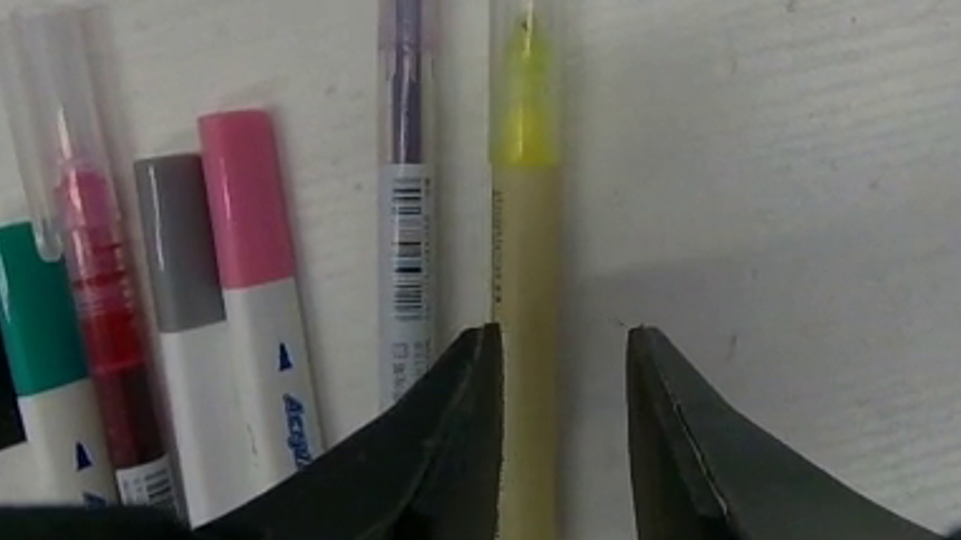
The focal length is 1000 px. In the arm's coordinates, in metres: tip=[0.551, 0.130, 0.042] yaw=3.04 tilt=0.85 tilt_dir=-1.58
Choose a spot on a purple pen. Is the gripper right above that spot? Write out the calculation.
Purple pen: at (404, 200)
Spot straight below the gripper: (578, 285)
Error right in the image ≈ -0.030 m
Error up in the image ≈ 0.015 m
Image right, in the arm's axes = (cos(yaw), sin(yaw)) = (cos(3.04), sin(3.04)) = (-0.995, 0.101)
Image up, in the arm's axes = (-sin(yaw), cos(yaw)) = (-0.101, -0.995)
Move = error right × image right + error up × image up = -0.030 × (-0.995, 0.101) + 0.015 × (-0.101, -0.995) = (0.028, -0.018) m
Goal = tip + move = (0.551, 0.130) + (0.028, -0.018) = (0.579, 0.112) m
Length of the move = √(0.028² + (-0.018)²) = 0.033 m
Lined up (within 0.02 m)? 0.033 ≥ 0.02, so no
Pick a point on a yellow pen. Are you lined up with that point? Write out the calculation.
Yellow pen: at (528, 326)
Spot straight below the gripper: (578, 285)
Error right in the image ≈ -0.008 m
Error up in the image ≈ -0.007 m
Image right, in the arm's axes = (cos(yaw), sin(yaw)) = (cos(3.04), sin(3.04)) = (-0.995, 0.101)
Image up, in the arm's axes = (-sin(yaw), cos(yaw)) = (-0.101, -0.995)
Move = error right × image right + error up × image up = -0.008 × (-0.995, 0.101) + (-0.007) × (-0.101, -0.995) = (0.009, 0.006) m
Goal = tip + move = (0.551, 0.130) + (0.009, 0.006) = (0.560, 0.136) m
Length of the move = √(0.009² + 0.006²) = 0.011 m
Lined up (within 0.02 m)? 0.011 < 0.02, so yes
